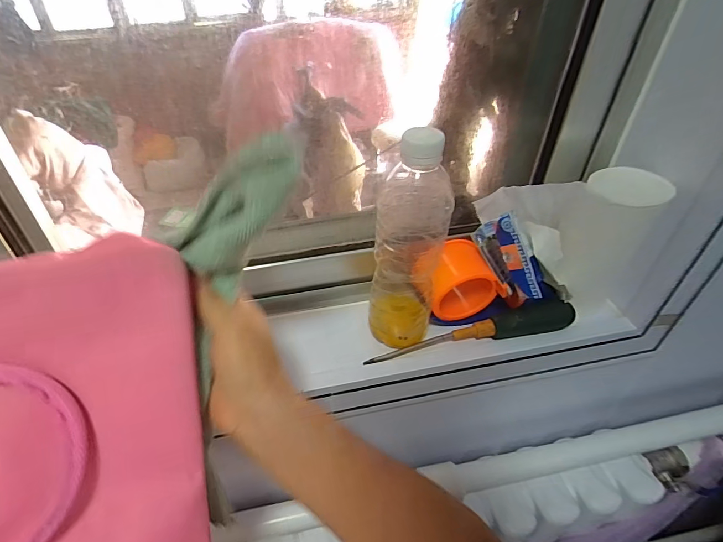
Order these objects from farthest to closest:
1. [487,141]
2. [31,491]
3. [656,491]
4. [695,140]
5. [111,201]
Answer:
[111,201] > [487,141] > [656,491] > [695,140] > [31,491]

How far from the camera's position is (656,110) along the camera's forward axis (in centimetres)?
47.7

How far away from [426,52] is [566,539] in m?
0.735

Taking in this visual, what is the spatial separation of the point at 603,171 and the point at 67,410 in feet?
1.559

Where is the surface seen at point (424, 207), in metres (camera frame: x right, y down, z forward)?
(0.054, -0.057, 0.374)

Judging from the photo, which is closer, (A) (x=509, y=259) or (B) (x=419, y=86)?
(A) (x=509, y=259)

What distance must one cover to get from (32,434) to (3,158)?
26.5 centimetres

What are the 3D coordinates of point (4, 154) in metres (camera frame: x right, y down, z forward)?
(-0.322, -0.105, 0.337)

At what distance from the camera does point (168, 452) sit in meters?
0.256

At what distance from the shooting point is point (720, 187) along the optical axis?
1.250 ft

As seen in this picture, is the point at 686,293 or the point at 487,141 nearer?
the point at 686,293

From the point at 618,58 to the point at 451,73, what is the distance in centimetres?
26.8

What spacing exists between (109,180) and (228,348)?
1.622 m

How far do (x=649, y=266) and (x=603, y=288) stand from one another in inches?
1.99

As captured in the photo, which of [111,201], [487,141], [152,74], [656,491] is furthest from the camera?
[111,201]

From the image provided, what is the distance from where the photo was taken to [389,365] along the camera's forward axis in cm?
42.8

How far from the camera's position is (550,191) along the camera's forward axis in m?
0.437

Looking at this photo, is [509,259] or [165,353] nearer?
[165,353]

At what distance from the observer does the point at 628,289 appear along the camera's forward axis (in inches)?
18.20

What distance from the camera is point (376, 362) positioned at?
1.392 ft

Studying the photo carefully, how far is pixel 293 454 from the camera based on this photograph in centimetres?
28.3

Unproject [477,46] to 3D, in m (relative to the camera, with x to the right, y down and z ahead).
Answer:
(0.162, -0.321, 0.604)

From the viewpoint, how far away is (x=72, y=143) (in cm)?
144.5
